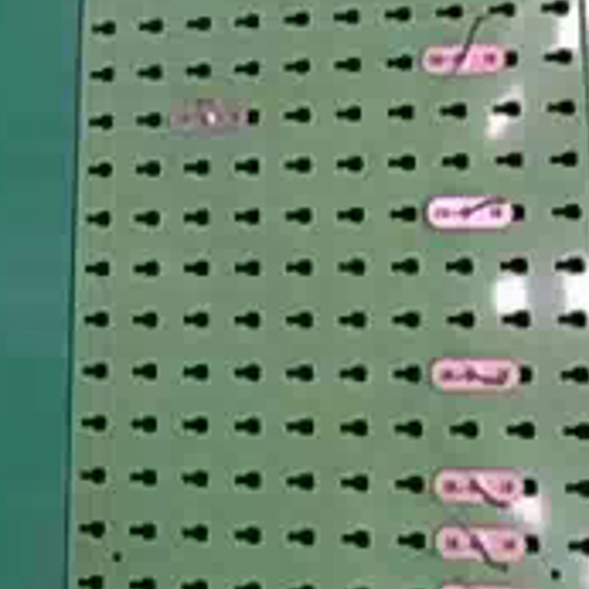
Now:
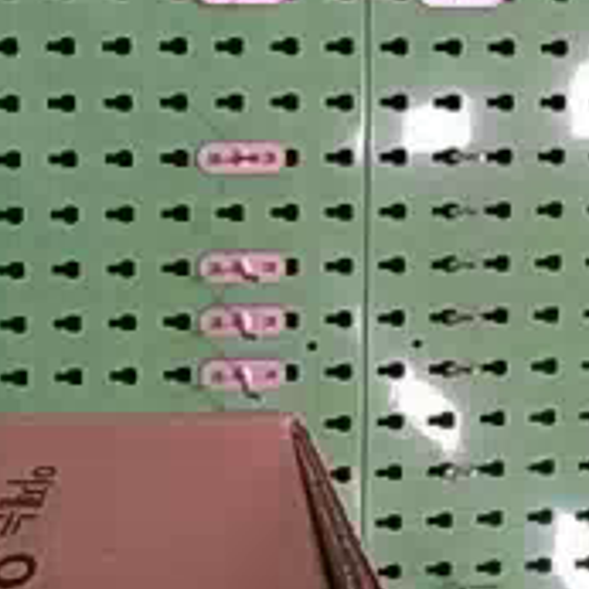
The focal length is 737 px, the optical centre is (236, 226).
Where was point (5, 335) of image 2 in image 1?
[239, 546]
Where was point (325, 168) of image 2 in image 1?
[560, 386]
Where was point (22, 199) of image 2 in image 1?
[260, 410]
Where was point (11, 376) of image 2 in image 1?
[245, 588]
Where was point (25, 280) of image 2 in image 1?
[261, 491]
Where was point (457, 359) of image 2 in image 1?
out of view
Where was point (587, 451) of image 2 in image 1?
out of view
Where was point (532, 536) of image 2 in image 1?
out of view
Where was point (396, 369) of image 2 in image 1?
out of view
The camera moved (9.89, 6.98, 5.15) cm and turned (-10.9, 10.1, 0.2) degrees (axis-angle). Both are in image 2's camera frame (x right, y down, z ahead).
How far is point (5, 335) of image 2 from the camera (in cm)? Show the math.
Same point in image 1: (239, 546)
Lens distortion: small
Corrected for the turn = (239, 546) rotated by (10.9, -10.1, -0.2) degrees = (112, 394)
Disparity in x = 112 - 5 = 107 px
Pixels from centre = 112 - 236 = -124 px
Depth = (focal length · move right - pixels from centre · move ahead) / disparity = (737 · 9.89 - (-124) · 5.15) / 107 = (7288.93 - (-638.6)) / 107 = 7927.53 / 107 = 74.1 cm
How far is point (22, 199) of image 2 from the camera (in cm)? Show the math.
Same point in image 1: (260, 410)
Lens distortion: small
Corrected for the turn = (260, 410) rotated by (10.9, -10.1, -0.2) degrees = (131, 267)
Disparity in x = 131 - 22 = 109 px
Pixels from centre = 131 - 236 = -105 px
Depth = (focal length · move right - pixels from centre · move ahead) / disparity = (737 · 9.89 - (-105) · 5.15) / 109 = (7288.93 - (-540.75)) / 109 = 7829.68 / 109 = 71.8 cm
